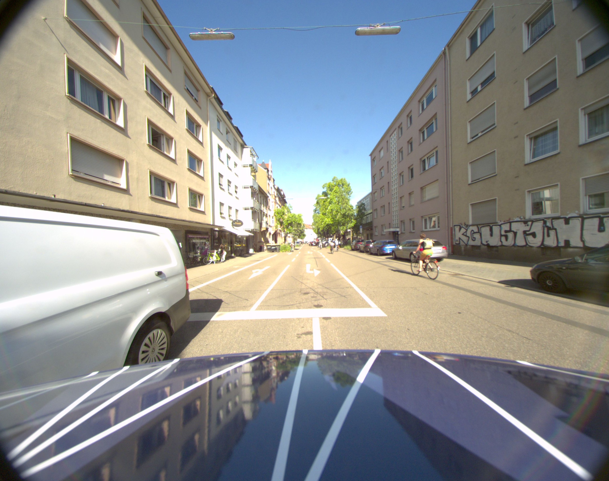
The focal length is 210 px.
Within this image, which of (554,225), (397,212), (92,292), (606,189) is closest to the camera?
(92,292)

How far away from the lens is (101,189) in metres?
8.63

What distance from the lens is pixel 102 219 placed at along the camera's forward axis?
28.3 feet

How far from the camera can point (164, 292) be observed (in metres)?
2.84

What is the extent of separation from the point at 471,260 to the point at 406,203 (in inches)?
461

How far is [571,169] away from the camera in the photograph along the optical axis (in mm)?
8757

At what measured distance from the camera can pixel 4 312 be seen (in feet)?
4.47

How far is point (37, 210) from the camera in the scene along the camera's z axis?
21.5ft

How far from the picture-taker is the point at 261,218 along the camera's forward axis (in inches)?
1528

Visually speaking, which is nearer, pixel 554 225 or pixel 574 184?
pixel 574 184

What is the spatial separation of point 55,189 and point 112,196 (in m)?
2.09

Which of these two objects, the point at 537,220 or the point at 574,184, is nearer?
the point at 574,184

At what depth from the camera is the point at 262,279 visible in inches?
390

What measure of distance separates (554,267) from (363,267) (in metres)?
7.56

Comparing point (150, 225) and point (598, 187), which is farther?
point (150, 225)

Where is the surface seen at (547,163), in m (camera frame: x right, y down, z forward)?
(10.85, -3.56, 9.61)

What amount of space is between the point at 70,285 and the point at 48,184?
27.6 feet

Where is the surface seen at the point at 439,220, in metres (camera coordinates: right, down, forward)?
(11.40, -1.92, 18.22)

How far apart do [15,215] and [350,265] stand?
13737 millimetres

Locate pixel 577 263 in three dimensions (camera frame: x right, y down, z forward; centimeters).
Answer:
(650, 50, 512)

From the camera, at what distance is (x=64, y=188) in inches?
289

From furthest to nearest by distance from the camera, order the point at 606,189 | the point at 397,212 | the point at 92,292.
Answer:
the point at 397,212, the point at 606,189, the point at 92,292

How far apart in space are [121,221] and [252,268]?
703cm
